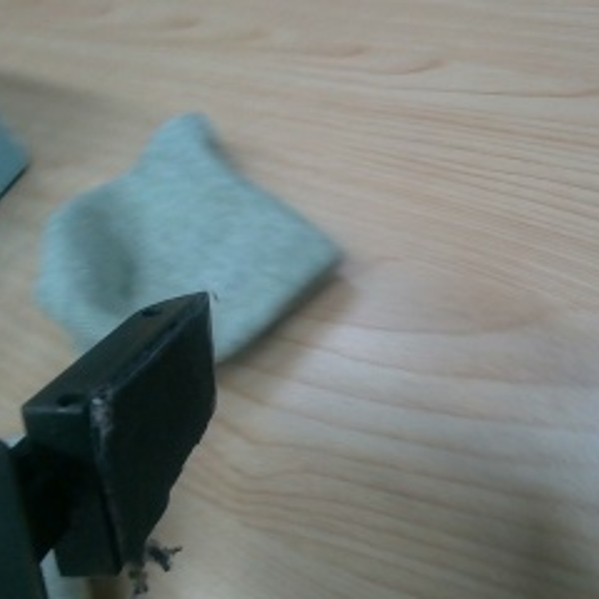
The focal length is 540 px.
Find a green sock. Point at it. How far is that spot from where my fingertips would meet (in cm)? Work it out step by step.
Where the fingertips would meet: pixel (421, 330), depth ≈ 11.2 cm
Green sock: pixel (180, 245), depth ≈ 16.4 cm
Ahead = object depth - fingertip depth = 16.4 - 11.2 = 5.2 cm
Right of the fingertips ≈ -6.9 cm
Down from the fingertips ≈ -2.3 cm
Straight-line distance = √(ahead² + right² + down²) = √(5.2² + (-6.9)² + (-2.3)²) = 8.9 cm
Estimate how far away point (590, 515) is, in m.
0.129
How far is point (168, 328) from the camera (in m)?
0.082
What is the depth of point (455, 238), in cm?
17.4
